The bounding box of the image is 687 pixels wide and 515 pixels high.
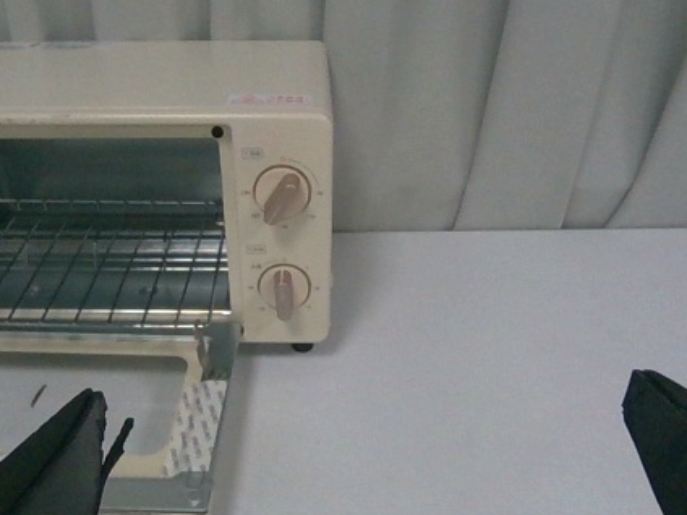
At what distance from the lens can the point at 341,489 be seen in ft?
1.325

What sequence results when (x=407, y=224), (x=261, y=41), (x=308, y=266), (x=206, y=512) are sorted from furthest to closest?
(x=407, y=224) → (x=261, y=41) → (x=308, y=266) → (x=206, y=512)

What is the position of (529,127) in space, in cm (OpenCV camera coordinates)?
(15.6, -11.0, 55.9)

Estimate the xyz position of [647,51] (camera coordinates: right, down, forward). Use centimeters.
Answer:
(24.1, -16.5, 53.2)

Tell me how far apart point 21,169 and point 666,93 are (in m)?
0.558

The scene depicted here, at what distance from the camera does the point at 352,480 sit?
41.2 cm

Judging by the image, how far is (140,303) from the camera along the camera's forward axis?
46.6 centimetres

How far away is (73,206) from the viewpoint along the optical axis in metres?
0.539

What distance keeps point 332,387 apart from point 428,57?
27.6 centimetres

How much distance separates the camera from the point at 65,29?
0.492 metres

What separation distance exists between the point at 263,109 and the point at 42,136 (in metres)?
0.131

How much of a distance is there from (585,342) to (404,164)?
0.702 ft

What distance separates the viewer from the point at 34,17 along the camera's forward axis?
490 mm

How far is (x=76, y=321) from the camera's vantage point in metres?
0.438

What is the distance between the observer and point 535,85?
535mm

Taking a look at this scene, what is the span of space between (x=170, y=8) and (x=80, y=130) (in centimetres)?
16.9

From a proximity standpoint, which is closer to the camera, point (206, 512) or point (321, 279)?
point (206, 512)

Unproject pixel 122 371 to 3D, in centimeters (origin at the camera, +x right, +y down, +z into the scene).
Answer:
(-15.6, 8.1, 44.5)

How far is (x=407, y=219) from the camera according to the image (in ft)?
2.029

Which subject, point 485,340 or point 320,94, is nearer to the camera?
point 320,94

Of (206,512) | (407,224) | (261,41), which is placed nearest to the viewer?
(206,512)

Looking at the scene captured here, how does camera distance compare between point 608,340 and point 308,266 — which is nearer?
point 308,266

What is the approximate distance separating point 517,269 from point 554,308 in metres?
0.061
